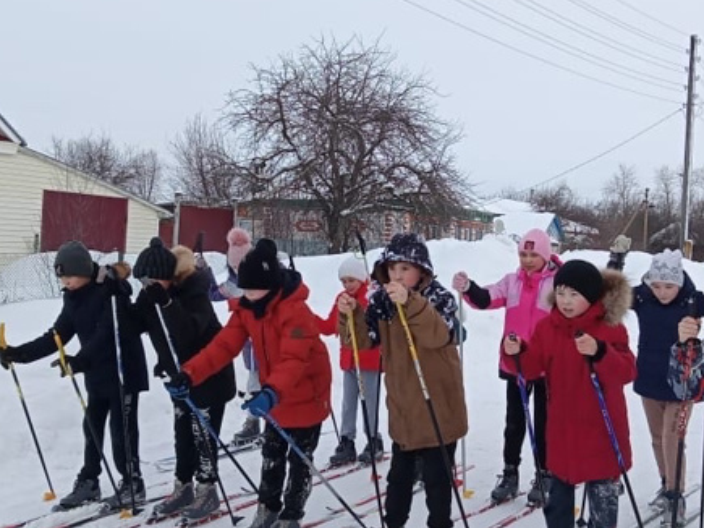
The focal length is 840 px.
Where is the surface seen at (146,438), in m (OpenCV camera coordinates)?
(-1.97, 1.67, 8.06)

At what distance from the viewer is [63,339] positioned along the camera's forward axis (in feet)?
20.0

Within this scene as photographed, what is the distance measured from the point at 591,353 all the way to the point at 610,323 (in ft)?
1.02

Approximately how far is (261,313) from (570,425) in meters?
2.00

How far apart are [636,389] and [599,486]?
157 cm

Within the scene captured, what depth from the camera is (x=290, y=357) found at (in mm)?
5120

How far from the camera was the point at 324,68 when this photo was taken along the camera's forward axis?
748 inches

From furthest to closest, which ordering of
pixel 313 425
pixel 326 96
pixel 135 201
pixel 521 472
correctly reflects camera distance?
1. pixel 135 201
2. pixel 326 96
3. pixel 521 472
4. pixel 313 425

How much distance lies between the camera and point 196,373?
529cm

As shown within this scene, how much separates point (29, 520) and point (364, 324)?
2.63m

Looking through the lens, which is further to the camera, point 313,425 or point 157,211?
point 157,211

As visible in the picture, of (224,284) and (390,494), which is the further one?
(224,284)

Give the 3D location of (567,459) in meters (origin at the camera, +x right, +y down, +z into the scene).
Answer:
(1.13, 1.02, 4.42)

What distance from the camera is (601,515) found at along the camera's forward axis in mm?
4425

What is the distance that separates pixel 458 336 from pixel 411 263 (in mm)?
1053

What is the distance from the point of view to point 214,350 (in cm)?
539

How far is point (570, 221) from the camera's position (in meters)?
57.0

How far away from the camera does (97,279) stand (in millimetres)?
6009

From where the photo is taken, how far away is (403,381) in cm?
484

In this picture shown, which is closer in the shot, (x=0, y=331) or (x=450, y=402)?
(x=450, y=402)

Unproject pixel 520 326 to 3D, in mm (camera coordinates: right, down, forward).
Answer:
(1269, 469, 6327)

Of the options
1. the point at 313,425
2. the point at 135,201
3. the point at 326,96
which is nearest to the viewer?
the point at 313,425

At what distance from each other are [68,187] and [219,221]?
13.6 feet
